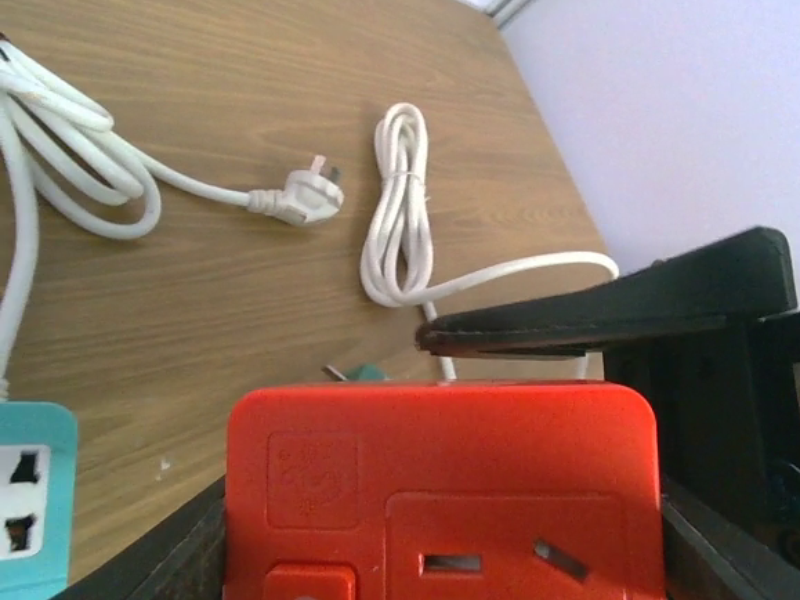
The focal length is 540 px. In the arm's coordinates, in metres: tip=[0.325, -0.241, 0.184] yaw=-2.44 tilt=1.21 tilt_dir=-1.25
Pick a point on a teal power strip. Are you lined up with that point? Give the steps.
Teal power strip: pixel (37, 432)
Where the gripper would land if it went straight down: (444, 501)
Gap right in the picture ≈ -0.047 m
Gap up in the picture ≈ 0.041 m
Picture right, in the arm's axes = (cos(yaw), sin(yaw)) = (cos(-2.44), sin(-2.44)) = (-0.764, -0.645)
Picture up, in the arm's axes = (-sin(yaw), cos(yaw)) = (0.645, -0.764)
Move = gap right × picture right + gap up × picture up = -0.047 × (-0.764, -0.645) + 0.041 × (0.645, -0.764) = (0.062, -0.001) m
Target = tip + move = (0.325, -0.241) + (0.062, -0.001) = (0.387, -0.242) m
Distance to move = √(0.062² + (-0.001)²) = 0.062 m
Lined up (within 0.02 m)? 0.062 ≥ 0.02, so no
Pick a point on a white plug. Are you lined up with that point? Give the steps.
White plug: pixel (311, 198)
Where the gripper would land if it went straight down: (444, 501)
Gap right in the picture ≈ 0.034 m, ignoring height (the point only appears left of the landing spot because of the viewpoint)
Gap up in the picture ≈ 0.206 m
Picture right, in the arm's axes = (cos(yaw), sin(yaw)) = (cos(-2.44), sin(-2.44)) = (-0.764, -0.645)
Picture up, in the arm's axes = (-sin(yaw), cos(yaw)) = (0.645, -0.764)
Move = gap right × picture right + gap up × picture up = 0.034 × (-0.764, -0.645) + 0.206 × (0.645, -0.764) = (0.107, -0.179) m
Target = tip + move = (0.325, -0.241) + (0.107, -0.179) = (0.432, -0.420) m
Distance to move = √(0.107² + (-0.179)²) = 0.209 m
Lined up (within 0.02 m)? 0.209 ≥ 0.02, so no
